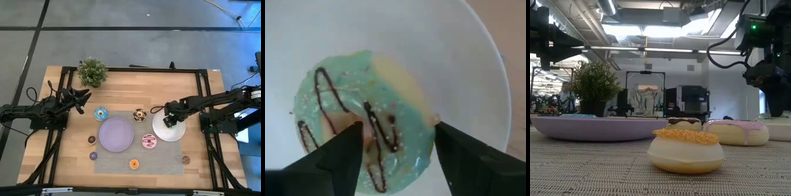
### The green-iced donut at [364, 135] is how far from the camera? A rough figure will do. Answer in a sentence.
The estimated depth of the green-iced donut at [364, 135] from the camera is 10cm.

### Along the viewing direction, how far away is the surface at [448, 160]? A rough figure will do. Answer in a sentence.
The photo places the surface at [448, 160] at a depth of 9cm.

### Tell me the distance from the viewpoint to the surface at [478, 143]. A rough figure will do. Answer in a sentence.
In this image, the depth of the surface at [478, 143] is roughly 8cm.

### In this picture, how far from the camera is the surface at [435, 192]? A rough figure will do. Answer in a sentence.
In this image, the depth of the surface at [435, 192] is roughly 15cm.

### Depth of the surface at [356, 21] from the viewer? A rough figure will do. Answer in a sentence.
The camera is separated from the surface at [356, 21] by 12cm.

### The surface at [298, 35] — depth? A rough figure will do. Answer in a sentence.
The distance between the lens and the surface at [298, 35] is 12cm.

